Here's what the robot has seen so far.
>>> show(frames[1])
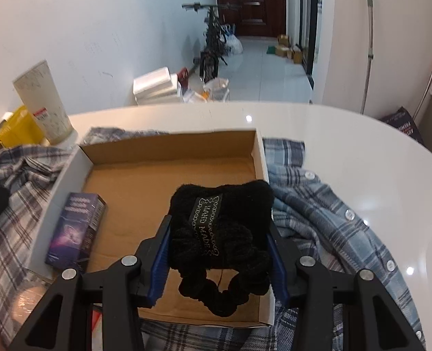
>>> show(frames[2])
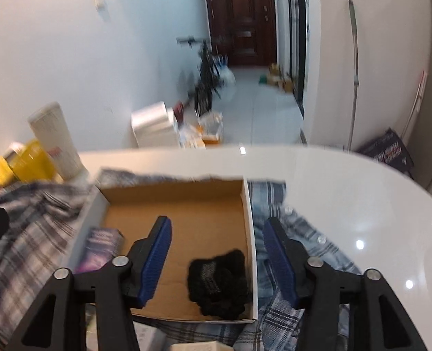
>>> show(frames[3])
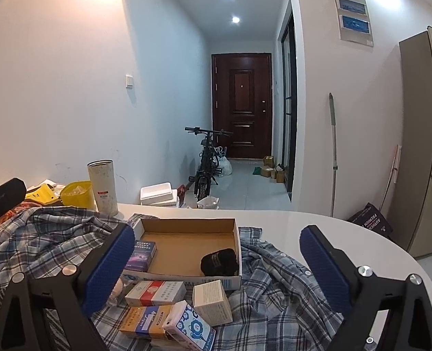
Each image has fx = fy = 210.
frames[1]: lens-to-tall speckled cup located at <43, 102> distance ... 27.4 cm.
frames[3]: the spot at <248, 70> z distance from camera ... 376.0 cm.
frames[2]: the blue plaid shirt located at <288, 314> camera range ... 16.7 cm.
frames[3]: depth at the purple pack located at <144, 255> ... 39.2 cm.
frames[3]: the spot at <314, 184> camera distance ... 151.1 cm.
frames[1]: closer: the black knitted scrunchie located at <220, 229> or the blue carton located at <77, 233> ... The black knitted scrunchie.
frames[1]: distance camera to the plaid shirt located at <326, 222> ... 16.4 cm.
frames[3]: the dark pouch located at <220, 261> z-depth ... 34.9 cm.
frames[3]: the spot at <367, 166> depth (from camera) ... 137.9 cm.
